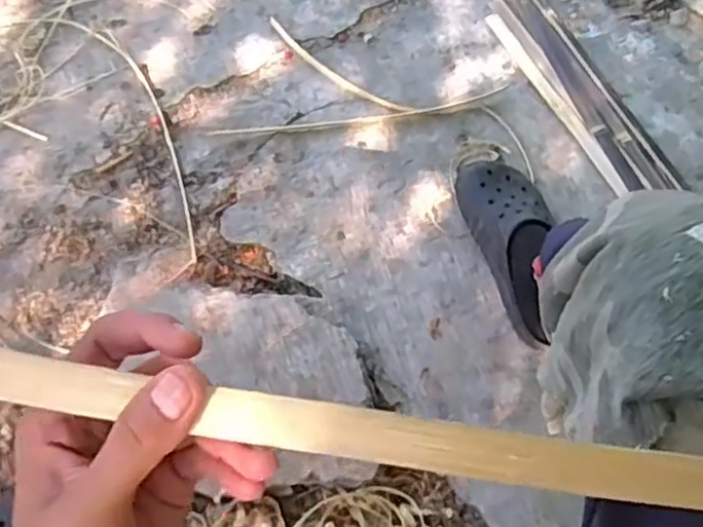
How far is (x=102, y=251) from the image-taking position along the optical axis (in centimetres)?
106.3

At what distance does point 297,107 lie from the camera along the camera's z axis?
1.17 metres

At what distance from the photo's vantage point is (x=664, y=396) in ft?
1.32

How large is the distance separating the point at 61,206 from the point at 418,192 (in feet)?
1.79

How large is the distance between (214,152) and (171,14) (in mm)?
329

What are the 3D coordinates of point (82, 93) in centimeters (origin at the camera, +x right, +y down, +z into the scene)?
(-45.8, -29.2, 120.6)

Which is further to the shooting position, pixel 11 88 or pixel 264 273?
pixel 11 88

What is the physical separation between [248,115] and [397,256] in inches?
14.34

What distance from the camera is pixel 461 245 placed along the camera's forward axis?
3.365 feet

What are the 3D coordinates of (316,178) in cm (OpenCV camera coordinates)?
(-5.5, -13.5, 109.5)

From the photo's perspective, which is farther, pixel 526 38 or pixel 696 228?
pixel 526 38

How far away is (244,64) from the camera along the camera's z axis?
1217mm

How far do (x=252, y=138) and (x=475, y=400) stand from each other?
53.4 centimetres

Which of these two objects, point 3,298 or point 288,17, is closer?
point 3,298

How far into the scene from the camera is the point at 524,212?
95.2 centimetres

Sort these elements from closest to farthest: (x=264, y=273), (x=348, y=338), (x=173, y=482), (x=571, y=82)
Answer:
1. (x=173, y=482)
2. (x=348, y=338)
3. (x=264, y=273)
4. (x=571, y=82)

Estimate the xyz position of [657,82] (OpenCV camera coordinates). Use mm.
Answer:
(527, -312, 1169)

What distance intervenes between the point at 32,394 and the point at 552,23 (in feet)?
3.81

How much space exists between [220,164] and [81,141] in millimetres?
242

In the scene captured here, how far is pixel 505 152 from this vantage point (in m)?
1.09

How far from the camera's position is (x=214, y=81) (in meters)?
1.21

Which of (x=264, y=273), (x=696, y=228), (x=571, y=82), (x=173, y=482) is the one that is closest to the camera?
(x=173, y=482)

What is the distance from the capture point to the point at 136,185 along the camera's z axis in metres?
1.11
